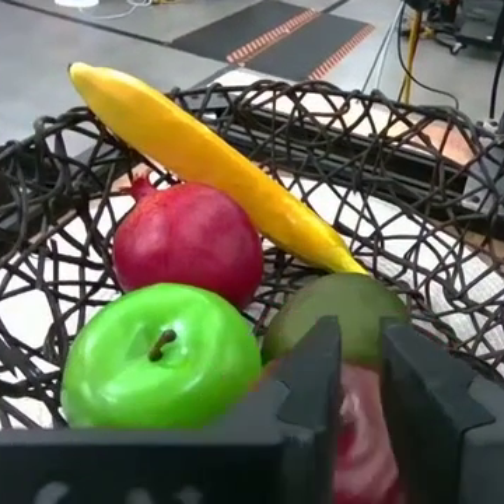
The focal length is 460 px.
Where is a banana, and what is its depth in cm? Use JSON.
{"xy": [205, 156], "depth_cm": 25.6}
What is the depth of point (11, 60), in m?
2.412
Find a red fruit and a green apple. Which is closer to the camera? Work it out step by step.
Red fruit: at (186, 242), depth ≈ 22.3 cm
Green apple: at (158, 356), depth ≈ 17.3 cm
Depths: 17.3 < 22.3
Answer: green apple
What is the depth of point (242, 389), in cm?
18.4
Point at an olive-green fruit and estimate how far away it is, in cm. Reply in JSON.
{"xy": [343, 297], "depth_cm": 21.4}
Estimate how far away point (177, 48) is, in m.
2.742
